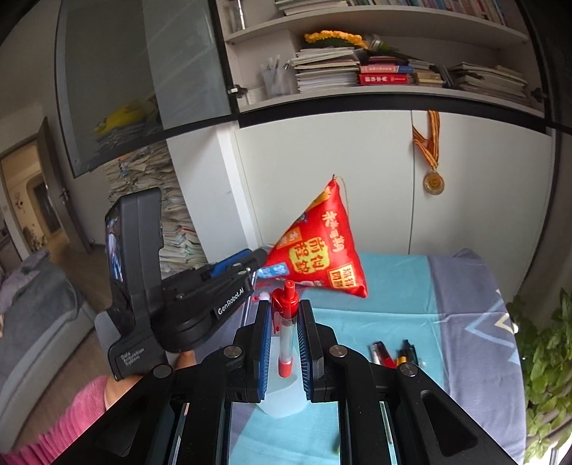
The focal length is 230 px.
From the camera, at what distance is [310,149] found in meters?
0.62

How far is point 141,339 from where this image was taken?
4.09 inches

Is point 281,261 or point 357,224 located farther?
point 357,224

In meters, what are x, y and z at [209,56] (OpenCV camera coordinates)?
(-0.229, -0.542, 0.529)

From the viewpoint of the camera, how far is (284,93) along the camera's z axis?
1.967ft

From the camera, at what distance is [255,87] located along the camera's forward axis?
0.65m

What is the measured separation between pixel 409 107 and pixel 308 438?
0.70 metres

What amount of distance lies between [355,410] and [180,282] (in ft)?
0.62

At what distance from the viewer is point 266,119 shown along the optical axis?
25.05 inches

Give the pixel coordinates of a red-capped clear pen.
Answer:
(286,328)

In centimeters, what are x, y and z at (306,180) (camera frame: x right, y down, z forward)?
(6.1, -15.6, 67.6)

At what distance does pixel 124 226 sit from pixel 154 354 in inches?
3.05

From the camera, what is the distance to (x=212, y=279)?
16.8cm

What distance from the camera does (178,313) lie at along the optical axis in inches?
4.78

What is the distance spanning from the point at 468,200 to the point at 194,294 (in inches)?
27.92

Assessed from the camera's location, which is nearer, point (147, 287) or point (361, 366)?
point (361, 366)

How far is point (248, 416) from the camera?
0.753 ft

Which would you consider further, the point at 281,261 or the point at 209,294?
the point at 281,261
